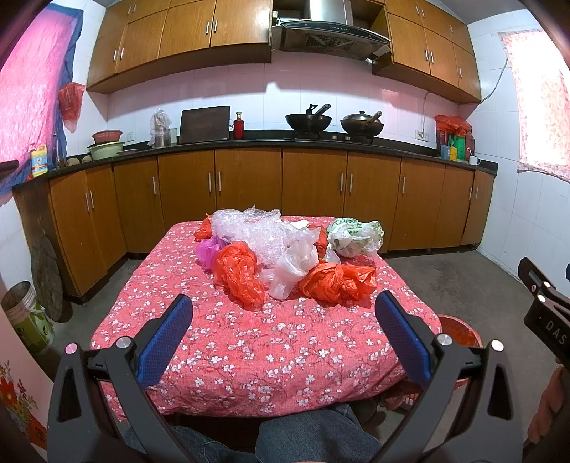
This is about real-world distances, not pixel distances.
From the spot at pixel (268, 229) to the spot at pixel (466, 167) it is 172 cm.
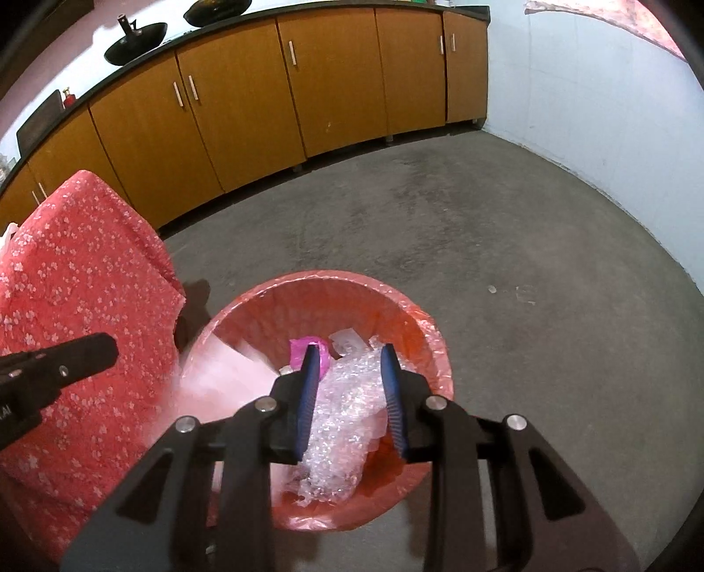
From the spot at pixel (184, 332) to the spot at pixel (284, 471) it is 61 cm.
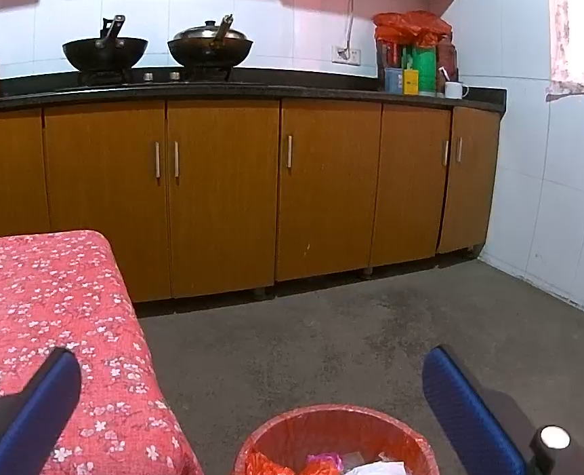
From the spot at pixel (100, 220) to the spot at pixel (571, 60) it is 195 cm.
